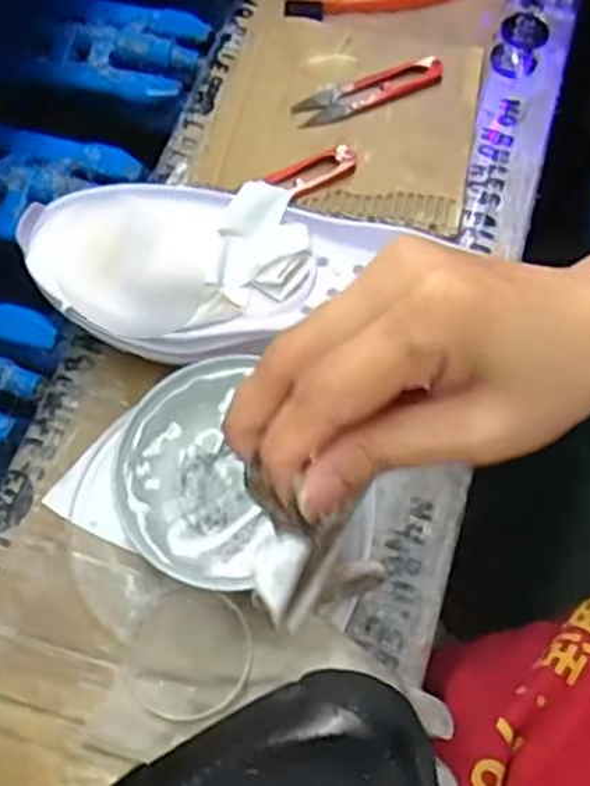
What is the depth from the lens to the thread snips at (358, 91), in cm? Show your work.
Opposite edges: (293, 114), (443, 66)
True span across the view: about 10.4 cm
Apparent span = sqrt((443 - 293)^2 + (114 - 66)^2) = 157 px
Focal length: about 820 px
Distance = focal length * true span / apparent span = 820 * 10.4 / 157 = 54.3 cm
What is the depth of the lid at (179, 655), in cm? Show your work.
Opposite edges: (185, 587), (185, 724)
True span across the view: about 6.6 cm
Apparent span = 724 - 587 = 137 px
Distance = focal length * true span / apparent span = 820 * 6.6 / 137 = 39.5 cm
